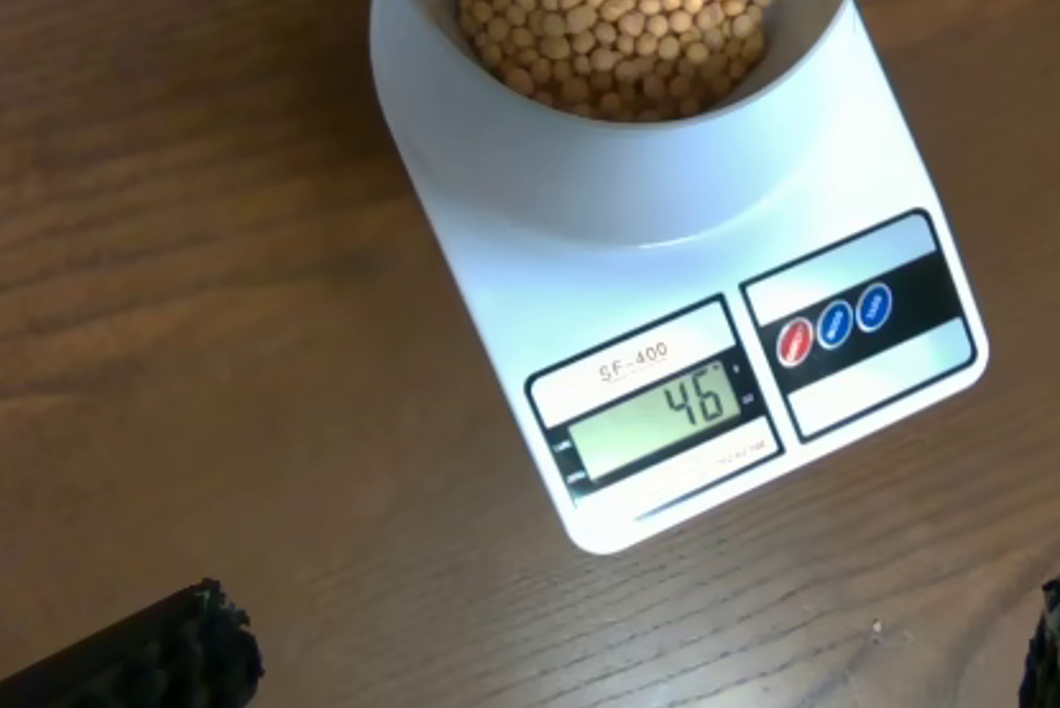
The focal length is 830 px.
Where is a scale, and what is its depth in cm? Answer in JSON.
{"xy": [716, 348], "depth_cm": 26.0}
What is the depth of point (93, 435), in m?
0.25
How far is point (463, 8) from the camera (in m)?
0.23
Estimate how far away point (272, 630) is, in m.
0.26
